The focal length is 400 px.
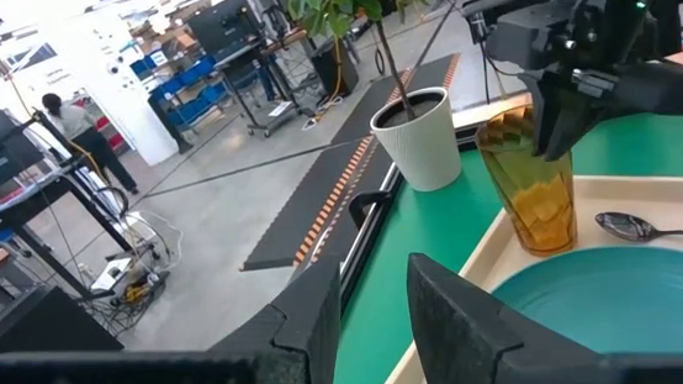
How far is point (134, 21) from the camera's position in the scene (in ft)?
18.65

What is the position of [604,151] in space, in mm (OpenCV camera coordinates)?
(405, -63, 615)

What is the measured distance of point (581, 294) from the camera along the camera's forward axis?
392 mm

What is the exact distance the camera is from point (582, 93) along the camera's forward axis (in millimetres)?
322

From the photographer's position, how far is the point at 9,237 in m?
2.81

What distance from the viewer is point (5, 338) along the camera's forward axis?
1.71m

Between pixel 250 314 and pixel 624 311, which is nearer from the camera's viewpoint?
pixel 624 311

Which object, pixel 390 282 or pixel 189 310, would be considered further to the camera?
pixel 189 310

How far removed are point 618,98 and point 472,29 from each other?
1.10 m

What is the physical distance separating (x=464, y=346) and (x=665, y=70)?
1.002 ft

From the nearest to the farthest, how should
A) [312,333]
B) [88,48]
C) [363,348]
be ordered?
[312,333] → [363,348] → [88,48]

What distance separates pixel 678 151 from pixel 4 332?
237.4cm

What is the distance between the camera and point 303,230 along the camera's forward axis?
2.85 metres

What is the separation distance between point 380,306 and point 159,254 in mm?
3394

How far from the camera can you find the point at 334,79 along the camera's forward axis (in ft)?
18.40

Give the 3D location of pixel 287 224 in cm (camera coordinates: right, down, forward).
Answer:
(-40.9, 24.5, 303.9)

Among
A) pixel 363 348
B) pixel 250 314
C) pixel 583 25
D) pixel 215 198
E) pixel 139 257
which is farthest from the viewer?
pixel 215 198

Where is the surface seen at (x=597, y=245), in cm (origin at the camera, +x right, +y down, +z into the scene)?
(30.1, 6.2, 46.7)

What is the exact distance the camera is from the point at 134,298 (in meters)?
2.81

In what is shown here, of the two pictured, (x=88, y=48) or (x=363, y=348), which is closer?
(x=363, y=348)

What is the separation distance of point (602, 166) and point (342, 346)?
45.9 centimetres

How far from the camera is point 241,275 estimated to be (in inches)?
107.19
